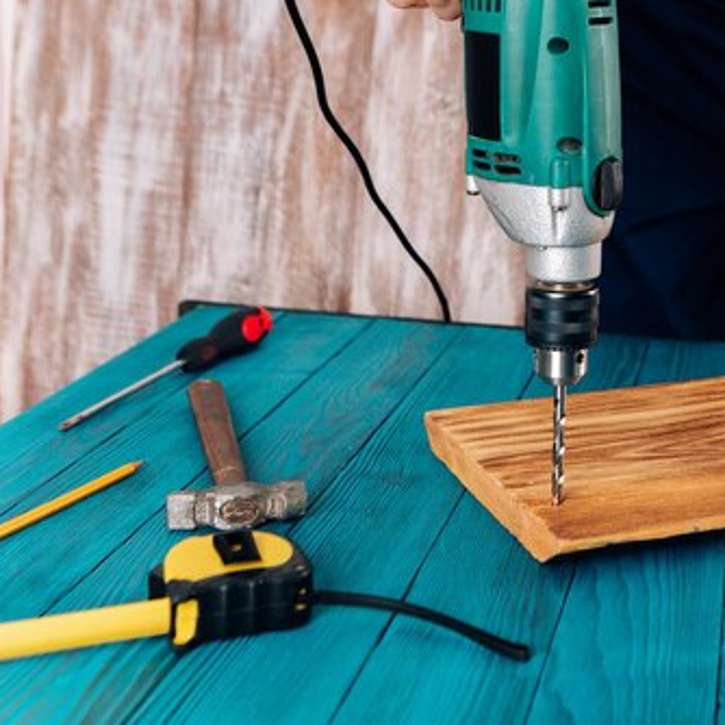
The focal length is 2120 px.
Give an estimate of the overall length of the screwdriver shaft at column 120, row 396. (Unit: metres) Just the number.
0.1

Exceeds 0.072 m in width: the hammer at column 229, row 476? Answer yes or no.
Yes

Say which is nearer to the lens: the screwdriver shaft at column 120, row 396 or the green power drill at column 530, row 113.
green power drill

